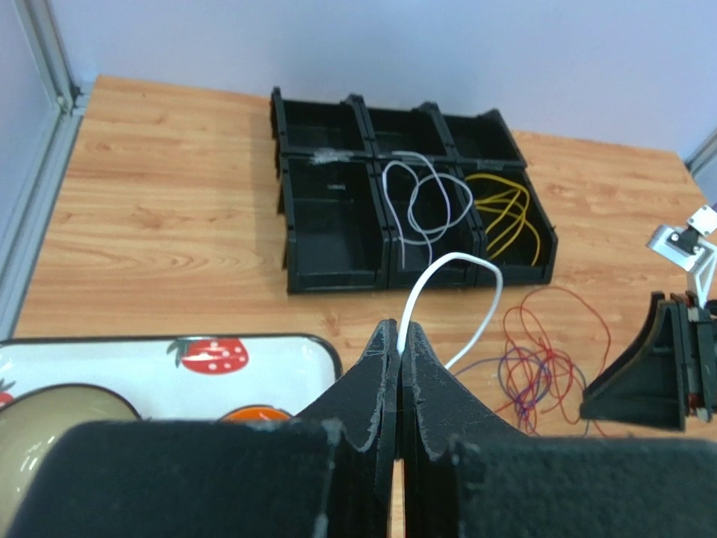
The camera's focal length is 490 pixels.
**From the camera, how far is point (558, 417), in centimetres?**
around 57.4 centimetres

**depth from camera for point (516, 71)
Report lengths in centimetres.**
around 79.8 centimetres

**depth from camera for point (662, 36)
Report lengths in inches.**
around 29.9 inches

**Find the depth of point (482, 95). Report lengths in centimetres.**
around 83.3 centimetres

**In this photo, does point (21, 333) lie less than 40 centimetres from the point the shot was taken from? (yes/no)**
no

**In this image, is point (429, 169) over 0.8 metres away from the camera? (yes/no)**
no

